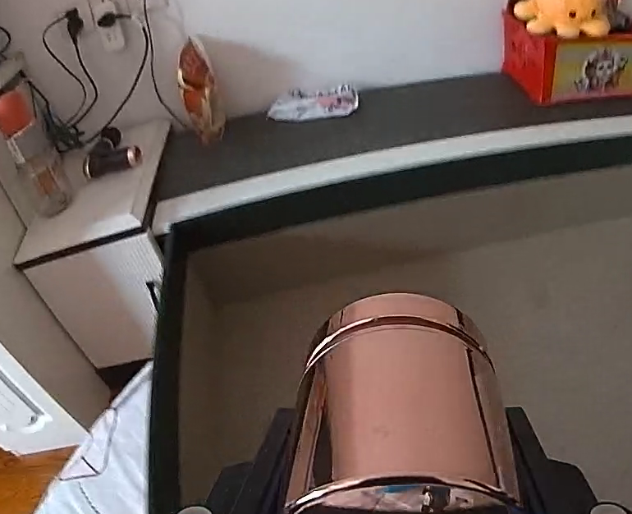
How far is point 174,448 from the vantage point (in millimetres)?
150

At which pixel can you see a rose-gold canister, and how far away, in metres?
(402, 449), 0.077 metres

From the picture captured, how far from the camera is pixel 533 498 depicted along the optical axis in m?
0.075

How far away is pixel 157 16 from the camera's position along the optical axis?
968 mm

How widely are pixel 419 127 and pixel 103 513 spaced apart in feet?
2.969

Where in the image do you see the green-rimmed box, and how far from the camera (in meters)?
(164, 374), 0.166 meters

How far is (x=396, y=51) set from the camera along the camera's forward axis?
3.570ft

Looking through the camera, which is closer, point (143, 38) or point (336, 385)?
point (336, 385)

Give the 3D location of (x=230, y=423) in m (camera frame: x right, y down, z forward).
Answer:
(-0.036, 0.066, 0.194)

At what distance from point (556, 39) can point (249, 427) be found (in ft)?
3.222

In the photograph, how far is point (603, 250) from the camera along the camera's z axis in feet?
0.757

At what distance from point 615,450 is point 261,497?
5.72 inches

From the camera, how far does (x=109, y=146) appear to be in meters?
1.021

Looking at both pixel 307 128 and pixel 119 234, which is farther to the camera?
pixel 307 128

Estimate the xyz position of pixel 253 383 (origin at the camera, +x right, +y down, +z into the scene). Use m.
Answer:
(-0.028, 0.053, 0.211)

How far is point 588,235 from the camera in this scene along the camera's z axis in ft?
0.785

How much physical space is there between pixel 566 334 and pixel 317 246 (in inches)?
4.70

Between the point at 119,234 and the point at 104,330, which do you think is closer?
the point at 119,234

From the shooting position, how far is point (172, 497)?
0.136 m
